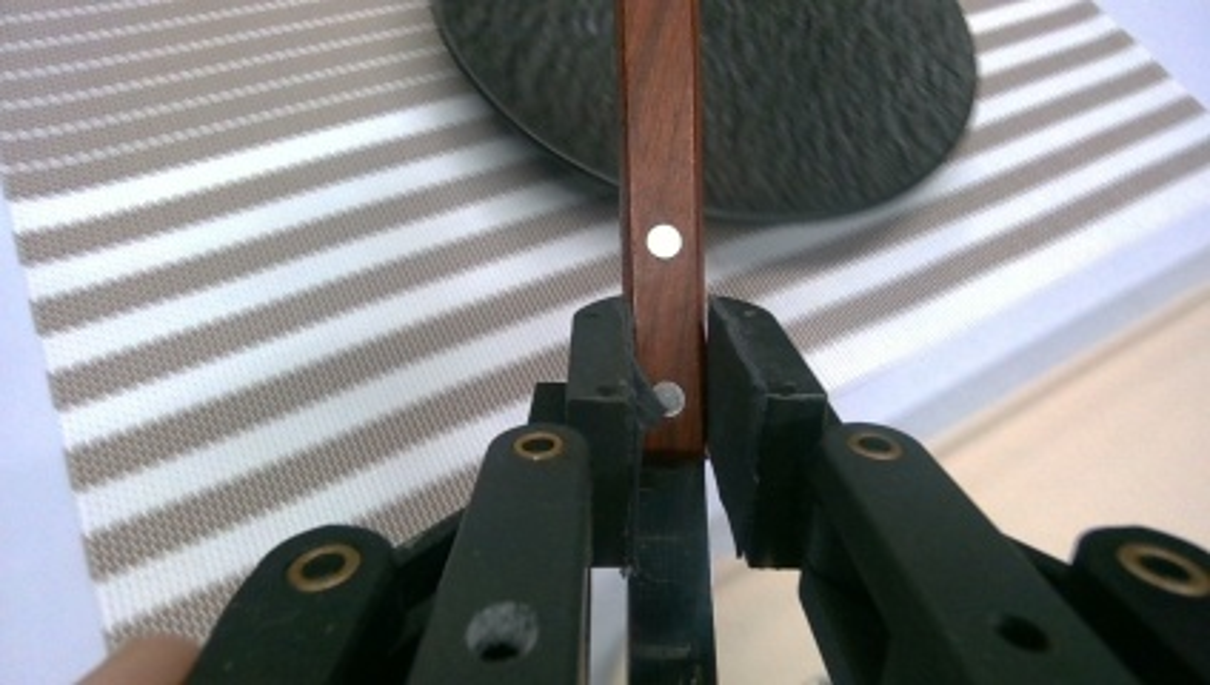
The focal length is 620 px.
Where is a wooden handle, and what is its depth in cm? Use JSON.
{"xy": [657, 158], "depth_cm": 9.6}
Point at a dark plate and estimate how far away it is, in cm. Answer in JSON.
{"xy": [837, 78], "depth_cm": 23.8}
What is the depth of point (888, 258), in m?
0.22
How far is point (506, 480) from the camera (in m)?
0.07
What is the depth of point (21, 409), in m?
0.15
